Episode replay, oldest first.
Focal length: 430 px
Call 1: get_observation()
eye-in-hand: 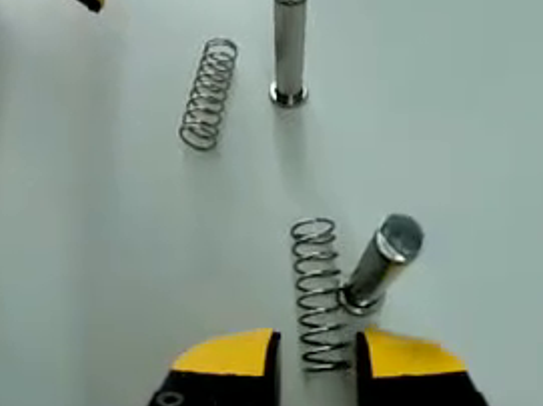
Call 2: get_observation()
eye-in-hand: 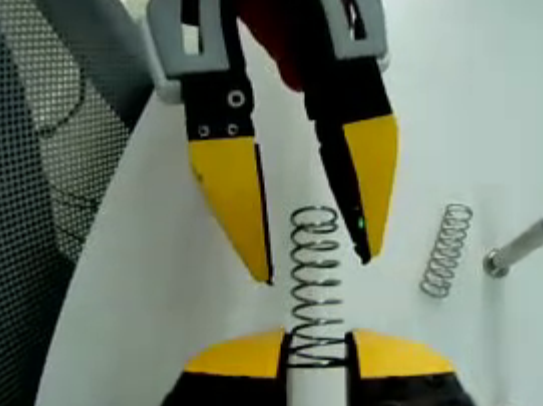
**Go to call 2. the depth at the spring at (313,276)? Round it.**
roughly 21 cm

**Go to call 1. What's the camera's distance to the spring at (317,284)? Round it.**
roughly 14 cm

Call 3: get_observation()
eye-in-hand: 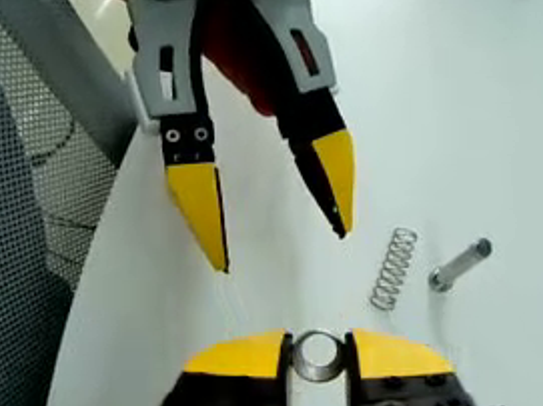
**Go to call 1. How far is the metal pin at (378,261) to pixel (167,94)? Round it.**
roughly 13 cm

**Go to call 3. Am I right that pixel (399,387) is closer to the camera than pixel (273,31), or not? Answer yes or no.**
yes

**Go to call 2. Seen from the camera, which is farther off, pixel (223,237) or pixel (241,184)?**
pixel (223,237)

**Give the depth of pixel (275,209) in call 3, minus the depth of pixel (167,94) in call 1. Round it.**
9 cm

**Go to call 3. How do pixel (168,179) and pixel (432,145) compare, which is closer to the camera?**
pixel (168,179)

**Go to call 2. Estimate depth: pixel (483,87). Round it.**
roughly 27 cm

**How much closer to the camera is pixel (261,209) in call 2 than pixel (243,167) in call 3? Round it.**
16 cm

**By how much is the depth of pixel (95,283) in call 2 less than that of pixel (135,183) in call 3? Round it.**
7 cm

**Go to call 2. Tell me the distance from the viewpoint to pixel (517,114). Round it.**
roughly 26 cm

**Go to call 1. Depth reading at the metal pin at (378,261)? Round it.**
roughly 10 cm

